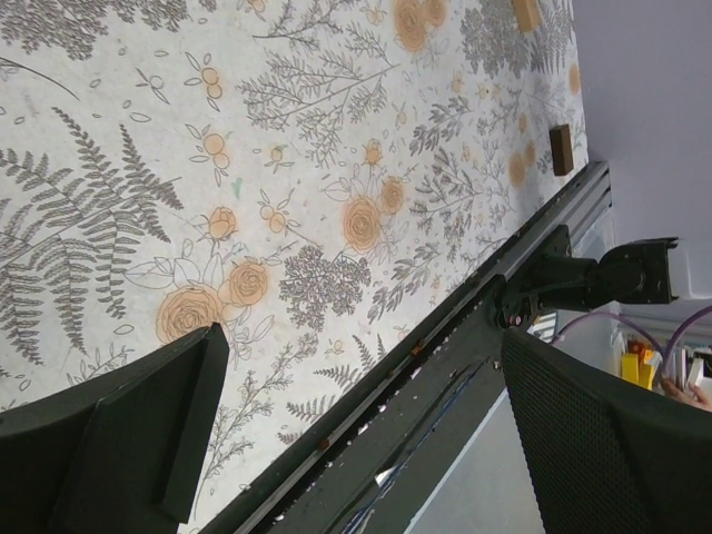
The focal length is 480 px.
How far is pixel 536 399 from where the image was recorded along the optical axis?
115 mm

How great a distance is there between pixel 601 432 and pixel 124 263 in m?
0.224

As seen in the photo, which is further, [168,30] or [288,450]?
[288,450]

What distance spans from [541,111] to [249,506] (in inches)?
20.67

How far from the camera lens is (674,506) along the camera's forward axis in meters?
0.063

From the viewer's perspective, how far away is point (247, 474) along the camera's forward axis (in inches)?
11.69

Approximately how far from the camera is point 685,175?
706 millimetres

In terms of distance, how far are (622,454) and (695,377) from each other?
1341 mm

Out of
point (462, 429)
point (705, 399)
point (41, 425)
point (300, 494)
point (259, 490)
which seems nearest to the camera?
point (41, 425)

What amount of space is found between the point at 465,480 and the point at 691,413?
457mm

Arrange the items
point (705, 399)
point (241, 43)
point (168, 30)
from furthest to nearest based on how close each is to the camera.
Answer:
point (705, 399)
point (241, 43)
point (168, 30)

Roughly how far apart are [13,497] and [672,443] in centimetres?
8.7

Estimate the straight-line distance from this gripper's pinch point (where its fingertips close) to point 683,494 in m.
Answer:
0.098

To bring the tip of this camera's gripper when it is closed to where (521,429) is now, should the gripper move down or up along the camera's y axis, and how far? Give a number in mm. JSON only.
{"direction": "down", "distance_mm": 24}

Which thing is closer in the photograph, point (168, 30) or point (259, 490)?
point (168, 30)

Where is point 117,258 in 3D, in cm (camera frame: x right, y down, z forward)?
(-11.7, -0.4, 23.6)

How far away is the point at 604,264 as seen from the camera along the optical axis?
49.2 centimetres

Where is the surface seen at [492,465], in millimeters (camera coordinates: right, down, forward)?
(153, 223, 528)

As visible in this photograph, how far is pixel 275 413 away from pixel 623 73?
0.695m

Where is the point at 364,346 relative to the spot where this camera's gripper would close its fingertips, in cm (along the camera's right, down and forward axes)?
(0.5, 4.1, 22.0)

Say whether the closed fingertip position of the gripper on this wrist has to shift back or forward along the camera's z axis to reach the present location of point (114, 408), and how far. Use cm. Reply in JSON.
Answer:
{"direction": "back", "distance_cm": 6.4}

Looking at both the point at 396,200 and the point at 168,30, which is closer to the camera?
the point at 168,30

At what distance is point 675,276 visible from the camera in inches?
17.77

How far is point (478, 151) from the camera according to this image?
0.475 metres

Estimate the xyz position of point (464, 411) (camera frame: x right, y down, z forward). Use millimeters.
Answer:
(109, 144, 474)

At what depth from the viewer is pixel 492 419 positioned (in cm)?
52.1

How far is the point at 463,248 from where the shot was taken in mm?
464
